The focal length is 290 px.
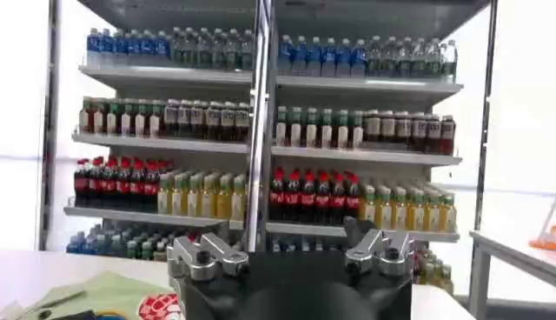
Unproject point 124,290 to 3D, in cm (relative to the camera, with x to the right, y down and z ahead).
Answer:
(-25.7, 20.3, 46.6)

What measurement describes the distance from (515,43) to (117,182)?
2507 mm

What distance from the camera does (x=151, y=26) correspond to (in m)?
1.69

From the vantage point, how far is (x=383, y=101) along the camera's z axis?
5.349 feet

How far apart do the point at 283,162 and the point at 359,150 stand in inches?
17.37

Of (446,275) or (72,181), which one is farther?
(72,181)

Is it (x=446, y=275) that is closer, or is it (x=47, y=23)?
(x=446, y=275)

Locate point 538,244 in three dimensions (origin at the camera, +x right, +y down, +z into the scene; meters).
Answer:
(0.907, 0.279, 1.006)

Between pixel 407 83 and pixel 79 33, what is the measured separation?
222.6 cm

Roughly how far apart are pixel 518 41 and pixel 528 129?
0.57 metres

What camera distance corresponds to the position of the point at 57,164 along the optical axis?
206.5 cm

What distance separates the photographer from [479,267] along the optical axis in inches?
45.15

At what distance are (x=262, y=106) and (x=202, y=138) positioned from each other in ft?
1.22

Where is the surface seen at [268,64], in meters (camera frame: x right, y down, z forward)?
(-0.057, -0.453, 1.292)

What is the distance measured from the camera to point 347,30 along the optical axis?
1.64 metres

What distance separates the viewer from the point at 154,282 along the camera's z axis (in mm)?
555

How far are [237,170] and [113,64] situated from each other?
33.13 inches

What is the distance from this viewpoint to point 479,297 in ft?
3.74

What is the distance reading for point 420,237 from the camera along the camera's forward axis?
1319 millimetres

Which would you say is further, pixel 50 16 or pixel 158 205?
pixel 50 16

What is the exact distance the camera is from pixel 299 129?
4.565 ft
